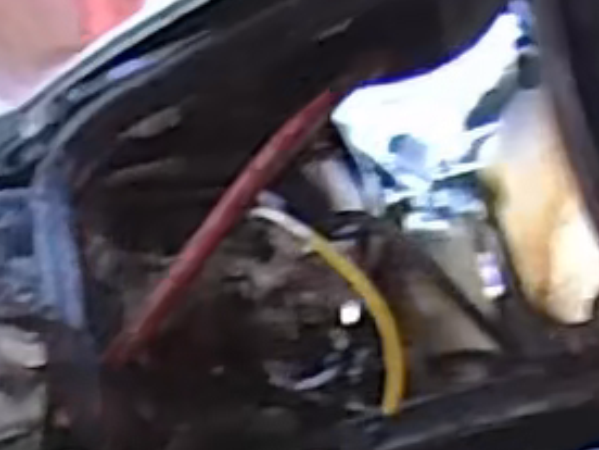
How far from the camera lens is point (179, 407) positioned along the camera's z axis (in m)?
0.772

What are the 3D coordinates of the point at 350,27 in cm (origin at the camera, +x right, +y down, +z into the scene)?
(2.8, -11.3, 77.3)

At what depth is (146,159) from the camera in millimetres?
807

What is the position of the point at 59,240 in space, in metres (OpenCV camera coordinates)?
(-0.132, 0.008, 0.725)

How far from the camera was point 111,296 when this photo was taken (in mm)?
789

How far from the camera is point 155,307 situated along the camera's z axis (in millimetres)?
716

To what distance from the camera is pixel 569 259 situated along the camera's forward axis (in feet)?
2.684

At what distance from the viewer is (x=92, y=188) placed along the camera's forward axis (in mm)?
806

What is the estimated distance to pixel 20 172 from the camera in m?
0.823

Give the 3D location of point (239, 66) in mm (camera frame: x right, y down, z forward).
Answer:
(-35, -91, 767)

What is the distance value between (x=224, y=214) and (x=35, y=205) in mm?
106

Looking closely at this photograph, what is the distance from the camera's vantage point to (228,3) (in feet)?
2.415

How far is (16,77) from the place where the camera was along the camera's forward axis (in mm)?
1384
